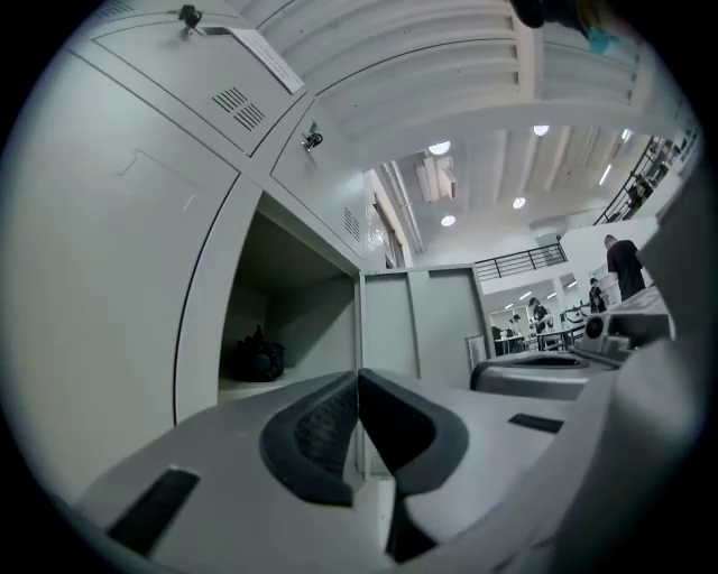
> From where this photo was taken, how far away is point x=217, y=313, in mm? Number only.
101
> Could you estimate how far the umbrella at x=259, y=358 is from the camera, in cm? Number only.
20.6
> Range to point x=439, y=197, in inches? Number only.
176.5
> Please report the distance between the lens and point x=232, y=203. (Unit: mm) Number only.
123
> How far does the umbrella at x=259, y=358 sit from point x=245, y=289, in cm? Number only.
37.4
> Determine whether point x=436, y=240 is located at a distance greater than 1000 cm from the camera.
no
